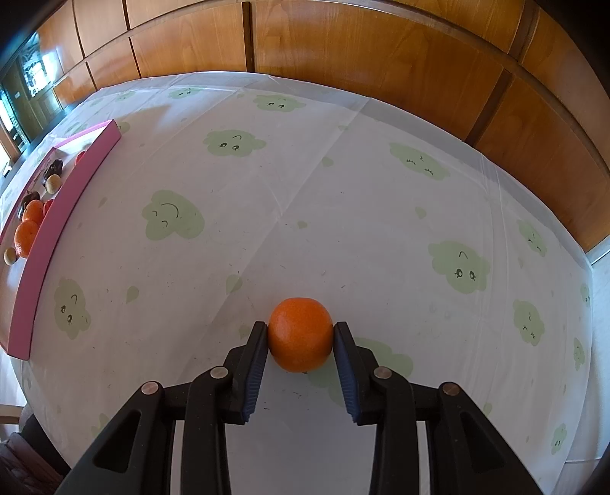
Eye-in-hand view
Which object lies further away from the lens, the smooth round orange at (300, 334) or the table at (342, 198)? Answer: The table is further.
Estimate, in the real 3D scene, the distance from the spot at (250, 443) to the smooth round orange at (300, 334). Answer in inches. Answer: Roughly 3.0 inches in a straight line.
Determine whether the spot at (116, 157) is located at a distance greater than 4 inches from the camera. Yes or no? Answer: Yes.
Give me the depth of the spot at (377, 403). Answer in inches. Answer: Roughly 2.6 inches.
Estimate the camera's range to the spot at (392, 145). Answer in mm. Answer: That's 214 millimetres.
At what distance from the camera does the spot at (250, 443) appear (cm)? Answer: 10.4 centimetres or so.
